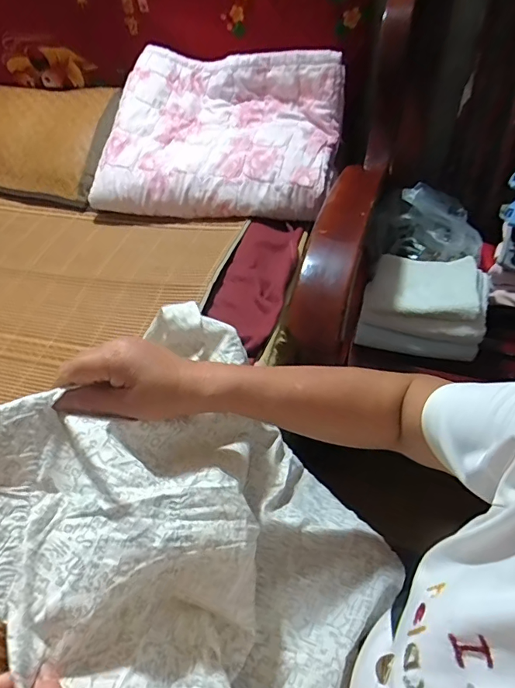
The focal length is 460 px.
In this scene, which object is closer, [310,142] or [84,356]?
[84,356]

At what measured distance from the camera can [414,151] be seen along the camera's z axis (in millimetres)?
1013

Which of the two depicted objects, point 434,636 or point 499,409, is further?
point 499,409

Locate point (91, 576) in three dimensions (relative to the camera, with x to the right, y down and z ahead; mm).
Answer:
(-124, 174, 342)

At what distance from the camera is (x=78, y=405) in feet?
1.288

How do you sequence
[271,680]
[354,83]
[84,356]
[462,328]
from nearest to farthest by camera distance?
[84,356] < [271,680] < [462,328] < [354,83]

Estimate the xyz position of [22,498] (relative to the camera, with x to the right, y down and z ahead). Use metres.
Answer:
(-0.182, 0.120, 0.353)

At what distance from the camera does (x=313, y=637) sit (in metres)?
0.446

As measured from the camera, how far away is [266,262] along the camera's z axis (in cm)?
76.0

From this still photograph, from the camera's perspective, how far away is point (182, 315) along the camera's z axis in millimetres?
516

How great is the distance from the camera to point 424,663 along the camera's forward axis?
28.9cm

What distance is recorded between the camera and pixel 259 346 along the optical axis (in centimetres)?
64.7

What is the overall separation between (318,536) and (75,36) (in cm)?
113.5

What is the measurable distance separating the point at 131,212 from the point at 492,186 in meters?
0.818

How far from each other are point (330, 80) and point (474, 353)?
55.4 cm

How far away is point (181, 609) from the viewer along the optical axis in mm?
398

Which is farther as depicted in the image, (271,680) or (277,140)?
(277,140)

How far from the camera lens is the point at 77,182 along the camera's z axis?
0.929 m

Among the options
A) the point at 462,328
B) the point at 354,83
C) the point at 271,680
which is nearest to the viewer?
the point at 271,680

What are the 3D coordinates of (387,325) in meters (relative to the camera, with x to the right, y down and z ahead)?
(0.213, -0.030, 0.746)

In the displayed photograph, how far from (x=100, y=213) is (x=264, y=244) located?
351 millimetres

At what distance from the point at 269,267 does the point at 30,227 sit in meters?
0.505

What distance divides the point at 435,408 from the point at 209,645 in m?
0.282
